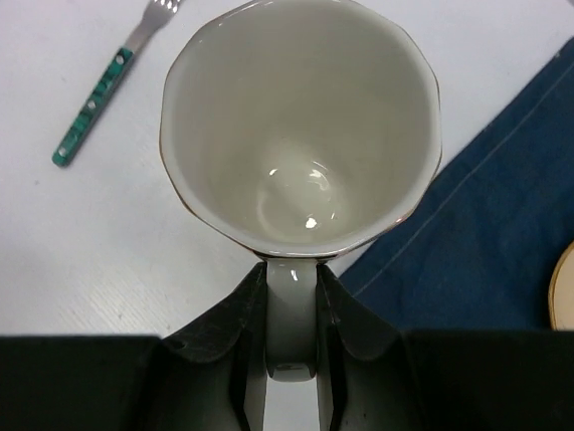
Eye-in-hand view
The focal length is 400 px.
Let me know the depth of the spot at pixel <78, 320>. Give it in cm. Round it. 31 centimeters.
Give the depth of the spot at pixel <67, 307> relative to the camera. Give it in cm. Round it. 31 centimeters.
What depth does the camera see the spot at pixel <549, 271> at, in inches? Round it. 14 inches.
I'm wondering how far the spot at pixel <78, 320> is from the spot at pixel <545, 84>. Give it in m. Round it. 0.47 meters.
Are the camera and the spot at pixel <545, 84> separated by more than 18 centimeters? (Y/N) Y.
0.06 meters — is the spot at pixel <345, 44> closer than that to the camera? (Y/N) N.
